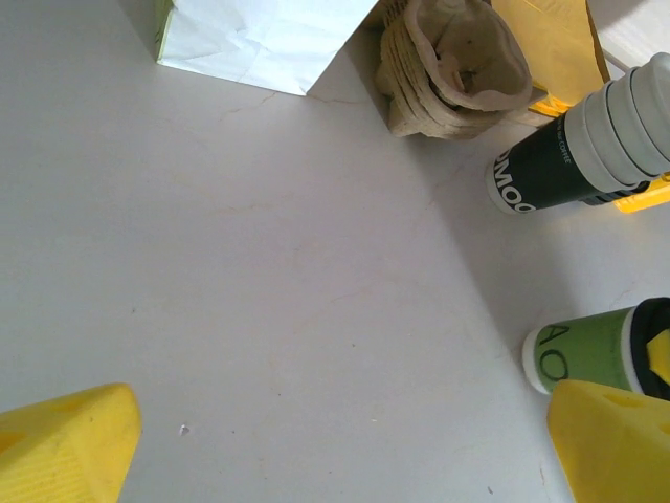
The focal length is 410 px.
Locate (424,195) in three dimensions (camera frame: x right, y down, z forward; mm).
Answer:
(79, -49, 367)

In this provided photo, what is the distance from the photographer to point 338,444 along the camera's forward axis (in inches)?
10.59

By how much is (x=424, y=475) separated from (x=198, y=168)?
26.7 centimetres

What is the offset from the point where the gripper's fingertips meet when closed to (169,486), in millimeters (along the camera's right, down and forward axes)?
(-90, 90, 122)

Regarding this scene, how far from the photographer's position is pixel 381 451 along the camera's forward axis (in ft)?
0.931

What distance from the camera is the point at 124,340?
221 millimetres

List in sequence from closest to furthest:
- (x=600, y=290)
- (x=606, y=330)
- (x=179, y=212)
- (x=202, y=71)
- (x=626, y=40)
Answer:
(x=179, y=212)
(x=202, y=71)
(x=606, y=330)
(x=600, y=290)
(x=626, y=40)

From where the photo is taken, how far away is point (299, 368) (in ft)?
0.881

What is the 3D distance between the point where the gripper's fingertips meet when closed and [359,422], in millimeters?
205

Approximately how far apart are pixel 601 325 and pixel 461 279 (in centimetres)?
11.1

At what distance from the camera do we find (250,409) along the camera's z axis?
246mm

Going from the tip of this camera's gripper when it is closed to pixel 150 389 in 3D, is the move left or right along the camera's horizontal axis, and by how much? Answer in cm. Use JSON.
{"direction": "left", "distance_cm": 10.2}

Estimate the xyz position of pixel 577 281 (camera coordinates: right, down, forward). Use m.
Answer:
(0.271, 0.034, 0.458)

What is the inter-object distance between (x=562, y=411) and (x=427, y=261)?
26.3cm

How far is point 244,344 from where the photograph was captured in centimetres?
25.4

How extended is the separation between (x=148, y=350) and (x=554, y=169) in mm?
340

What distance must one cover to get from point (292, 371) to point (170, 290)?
91mm

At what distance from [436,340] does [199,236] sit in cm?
20.0

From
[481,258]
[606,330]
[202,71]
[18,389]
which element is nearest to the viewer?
[18,389]

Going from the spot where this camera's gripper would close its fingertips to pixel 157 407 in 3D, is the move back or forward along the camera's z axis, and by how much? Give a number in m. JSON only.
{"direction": "forward", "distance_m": 0.128}

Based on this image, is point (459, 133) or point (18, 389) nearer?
point (18, 389)

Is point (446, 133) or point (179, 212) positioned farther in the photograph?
point (446, 133)

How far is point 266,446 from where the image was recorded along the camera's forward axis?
245 millimetres

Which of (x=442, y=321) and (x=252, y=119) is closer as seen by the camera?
(x=252, y=119)

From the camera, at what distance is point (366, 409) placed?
28.5 cm

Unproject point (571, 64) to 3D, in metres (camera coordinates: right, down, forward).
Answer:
(0.272, -0.215, 0.471)

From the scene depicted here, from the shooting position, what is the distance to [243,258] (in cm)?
26.7
